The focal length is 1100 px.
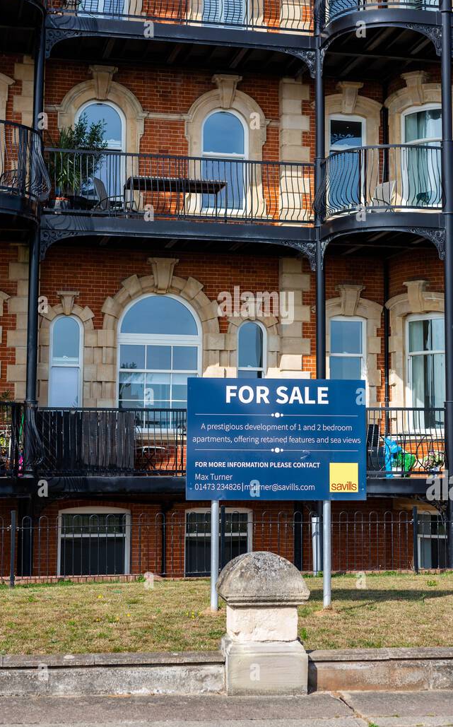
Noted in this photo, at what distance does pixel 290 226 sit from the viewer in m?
17.5

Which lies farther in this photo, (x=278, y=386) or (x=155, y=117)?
(x=155, y=117)

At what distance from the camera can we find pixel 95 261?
17.8 m

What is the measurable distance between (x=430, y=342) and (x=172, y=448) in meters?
4.69

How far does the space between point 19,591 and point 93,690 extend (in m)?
4.56

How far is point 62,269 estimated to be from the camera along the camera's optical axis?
17.7m

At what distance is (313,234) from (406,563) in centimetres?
554

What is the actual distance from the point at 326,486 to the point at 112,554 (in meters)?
7.90

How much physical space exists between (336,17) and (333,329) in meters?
5.13

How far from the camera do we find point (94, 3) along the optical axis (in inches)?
711

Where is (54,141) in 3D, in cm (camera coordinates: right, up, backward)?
(-278, 359, -1777)

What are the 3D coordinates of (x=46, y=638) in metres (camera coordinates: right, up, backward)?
(-1.48, -2.27, -9.15)

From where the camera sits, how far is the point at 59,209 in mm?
16994

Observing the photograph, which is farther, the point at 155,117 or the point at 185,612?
the point at 155,117

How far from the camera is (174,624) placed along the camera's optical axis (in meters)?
9.71

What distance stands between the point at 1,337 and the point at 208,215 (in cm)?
380

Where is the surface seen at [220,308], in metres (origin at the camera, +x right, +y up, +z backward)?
(-0.10, 0.91, -18.13)

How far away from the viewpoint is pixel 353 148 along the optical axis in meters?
16.9

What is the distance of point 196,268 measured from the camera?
59.8ft

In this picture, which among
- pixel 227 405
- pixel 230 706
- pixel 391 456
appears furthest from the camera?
pixel 391 456

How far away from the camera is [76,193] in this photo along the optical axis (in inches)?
678

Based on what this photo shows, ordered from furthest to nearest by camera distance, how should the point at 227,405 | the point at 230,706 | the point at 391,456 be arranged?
the point at 391,456 > the point at 227,405 > the point at 230,706

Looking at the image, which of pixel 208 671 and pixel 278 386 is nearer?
pixel 208 671
